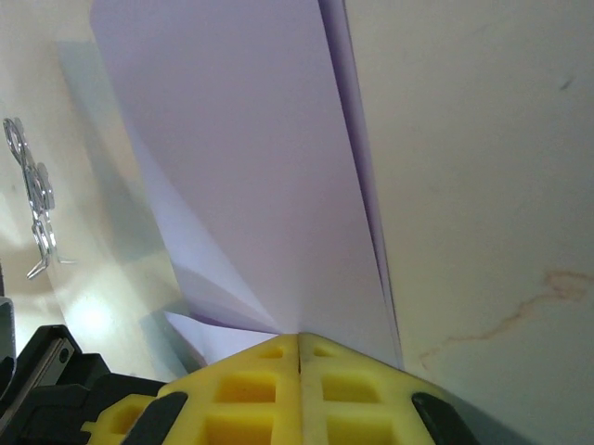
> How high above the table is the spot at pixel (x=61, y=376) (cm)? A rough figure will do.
It's 5 cm up.
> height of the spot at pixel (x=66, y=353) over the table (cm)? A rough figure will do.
It's 4 cm up.
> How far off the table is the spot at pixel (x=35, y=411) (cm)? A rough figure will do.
It's 6 cm up.
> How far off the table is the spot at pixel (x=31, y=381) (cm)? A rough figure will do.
Its height is 6 cm.
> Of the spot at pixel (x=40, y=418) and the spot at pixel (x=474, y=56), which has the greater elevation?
It's the spot at pixel (x=40, y=418).
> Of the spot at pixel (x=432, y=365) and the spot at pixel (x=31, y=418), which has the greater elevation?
It's the spot at pixel (x=31, y=418).
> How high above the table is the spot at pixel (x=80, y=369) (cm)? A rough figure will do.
It's 4 cm up.
